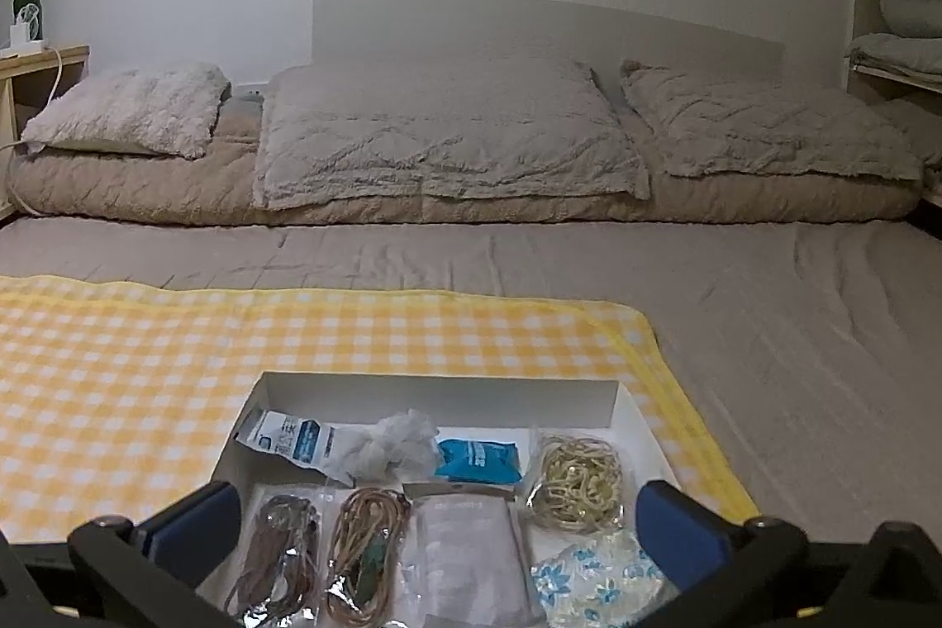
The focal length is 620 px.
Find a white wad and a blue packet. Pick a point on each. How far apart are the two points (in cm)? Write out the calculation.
White wad: at (385, 450), depth ≈ 45.9 cm
Blue packet: at (480, 459), depth ≈ 46.3 cm
Gap in the image plane ≈ 7.2 cm
Depth gap = 46.3 − 45.9 = 0.4 cm
Straight-line distance = √(gap in the image plane² + depth gap²) = √(7.2² + 0.4²) = 7.2 cm
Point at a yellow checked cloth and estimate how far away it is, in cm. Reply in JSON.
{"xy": [100, 372], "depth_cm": 58.6}
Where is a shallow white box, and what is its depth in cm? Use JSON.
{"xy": [455, 398], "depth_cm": 52.5}
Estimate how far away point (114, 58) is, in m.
1.20
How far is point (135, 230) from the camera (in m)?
0.96
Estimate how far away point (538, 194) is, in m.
1.04
